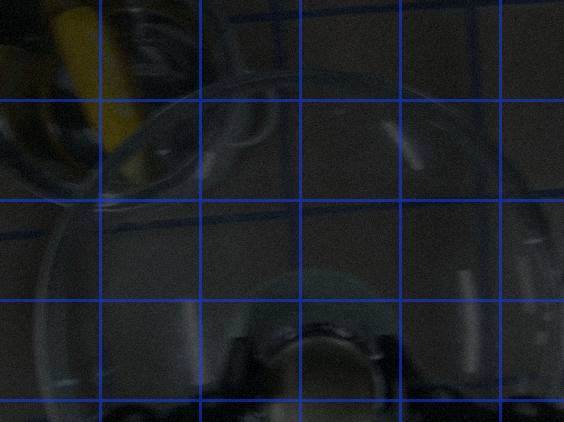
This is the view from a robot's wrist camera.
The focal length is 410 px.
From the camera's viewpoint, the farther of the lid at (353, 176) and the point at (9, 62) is the lid at (353, 176).
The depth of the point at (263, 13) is 0.49 m.
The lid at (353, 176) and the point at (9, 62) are 0.38 m apart.
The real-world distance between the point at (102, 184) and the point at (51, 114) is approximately 0.31 m.
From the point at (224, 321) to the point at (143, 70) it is 0.31 m.
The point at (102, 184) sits 0.19 m from the camera.
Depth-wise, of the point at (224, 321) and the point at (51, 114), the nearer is the point at (51, 114).
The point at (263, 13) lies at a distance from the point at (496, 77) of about 0.29 m.
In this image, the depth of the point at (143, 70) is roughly 0.45 m.
